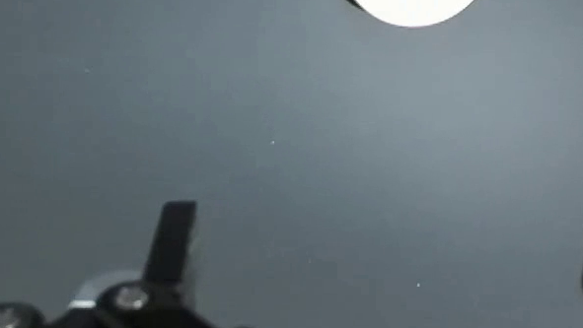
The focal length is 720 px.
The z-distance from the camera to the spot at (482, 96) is 39.9 centimeters.
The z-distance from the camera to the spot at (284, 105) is 39.5 centimeters.
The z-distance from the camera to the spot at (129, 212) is 41.9 centimeters.
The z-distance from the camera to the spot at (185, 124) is 39.7 centimeters.
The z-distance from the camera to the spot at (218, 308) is 45.1 centimeters.
